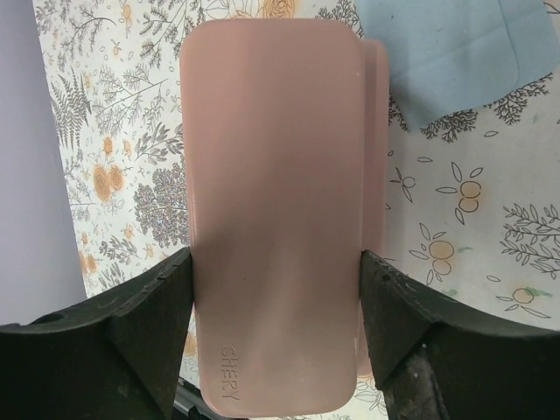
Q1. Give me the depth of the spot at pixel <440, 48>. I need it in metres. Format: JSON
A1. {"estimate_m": 0.170}

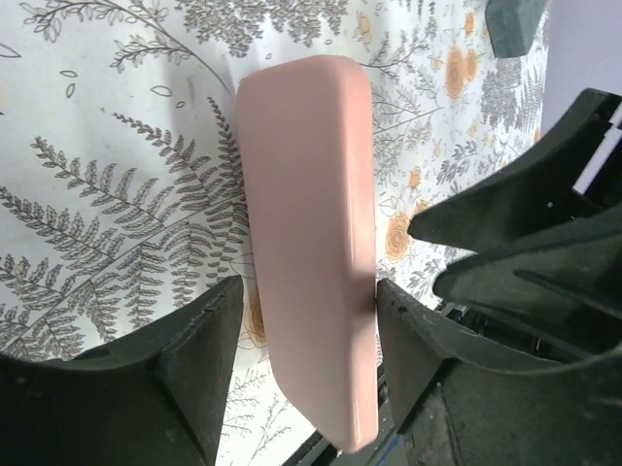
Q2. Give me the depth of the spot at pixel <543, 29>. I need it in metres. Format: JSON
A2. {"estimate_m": 0.570}

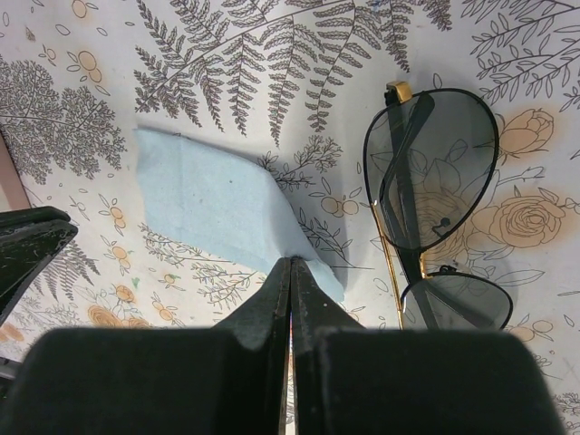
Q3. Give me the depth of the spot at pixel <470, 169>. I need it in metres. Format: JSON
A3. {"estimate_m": 0.150}

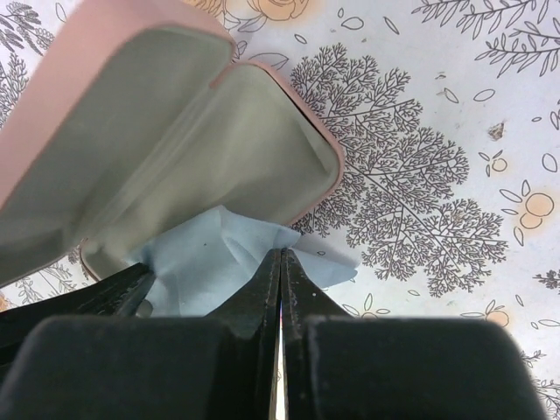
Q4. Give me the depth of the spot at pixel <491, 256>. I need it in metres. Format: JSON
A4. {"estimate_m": 0.156}

